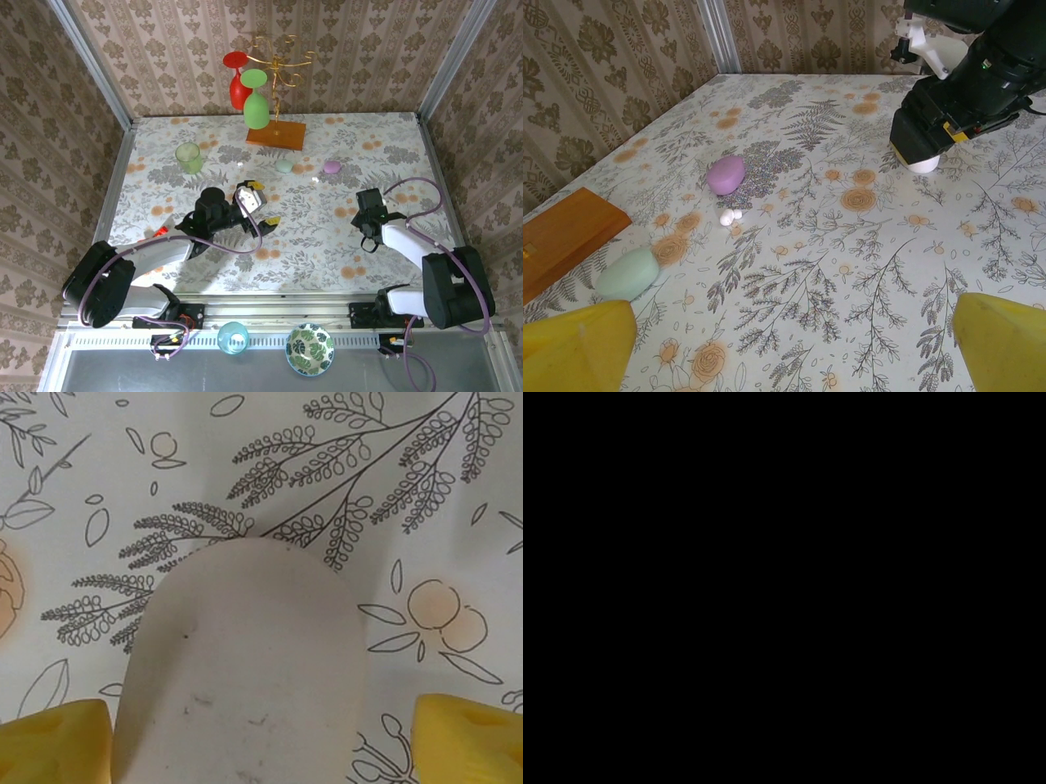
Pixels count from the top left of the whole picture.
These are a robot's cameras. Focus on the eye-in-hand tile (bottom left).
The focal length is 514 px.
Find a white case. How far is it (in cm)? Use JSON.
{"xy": [242, 674], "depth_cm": 8.1}
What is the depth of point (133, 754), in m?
0.085
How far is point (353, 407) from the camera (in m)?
0.110
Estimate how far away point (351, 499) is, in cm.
10.9
